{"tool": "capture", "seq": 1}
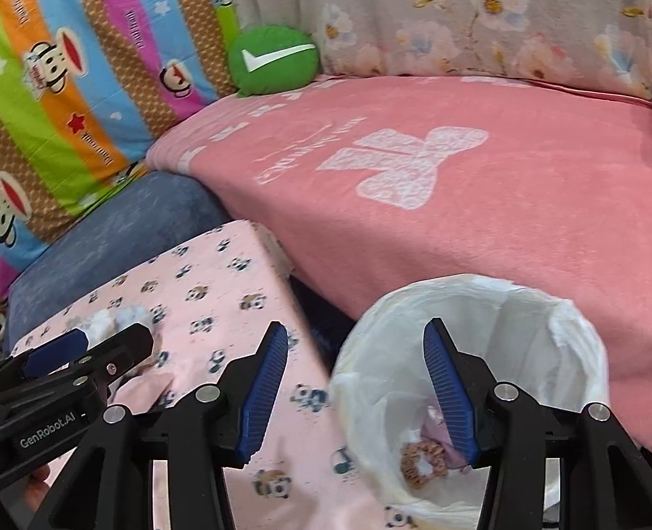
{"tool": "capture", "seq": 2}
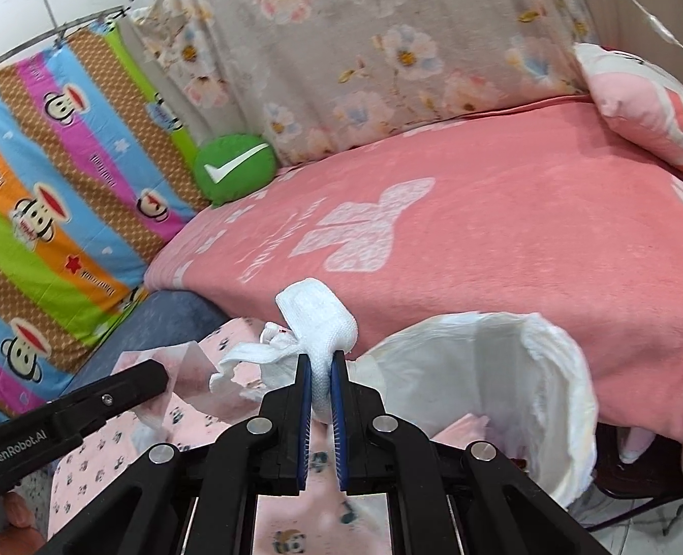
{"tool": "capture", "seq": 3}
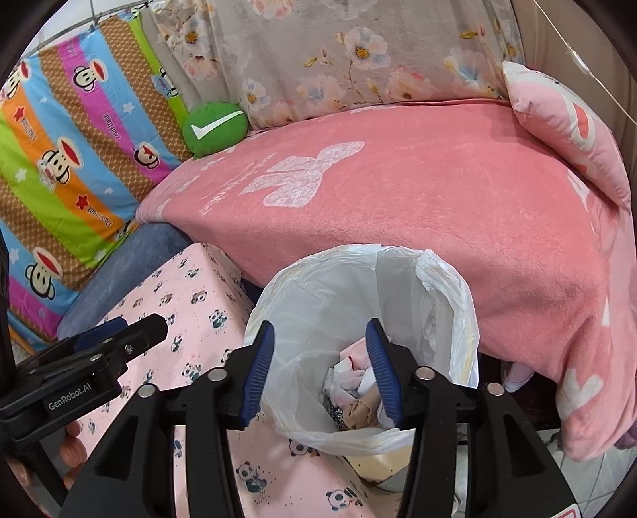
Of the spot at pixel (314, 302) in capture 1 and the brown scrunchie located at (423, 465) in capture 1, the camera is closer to the brown scrunchie located at (423, 465) in capture 1.
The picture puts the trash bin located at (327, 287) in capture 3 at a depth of 35.9 centimeters.
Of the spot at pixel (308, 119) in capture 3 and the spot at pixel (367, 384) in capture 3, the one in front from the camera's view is the spot at pixel (367, 384) in capture 3.
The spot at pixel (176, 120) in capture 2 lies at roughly 109.2 centimeters from the camera.
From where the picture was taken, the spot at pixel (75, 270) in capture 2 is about 78.2 centimeters away.
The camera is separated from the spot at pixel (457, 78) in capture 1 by 77.9 centimeters.
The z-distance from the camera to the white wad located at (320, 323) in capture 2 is 12.1 centimeters.
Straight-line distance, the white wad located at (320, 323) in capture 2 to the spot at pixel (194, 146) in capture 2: 137.0 centimeters.
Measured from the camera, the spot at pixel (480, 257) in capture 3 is 23.4 centimeters away.
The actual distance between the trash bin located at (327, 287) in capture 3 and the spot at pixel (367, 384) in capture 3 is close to 16.9 centimeters.
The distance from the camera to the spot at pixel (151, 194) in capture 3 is 91.8 centimeters.
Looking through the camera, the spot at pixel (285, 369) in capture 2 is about 13.0 centimeters away.
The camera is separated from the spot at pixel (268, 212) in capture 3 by 41.6 centimeters.
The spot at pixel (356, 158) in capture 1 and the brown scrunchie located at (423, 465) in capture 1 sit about 48.3 centimeters from each other.
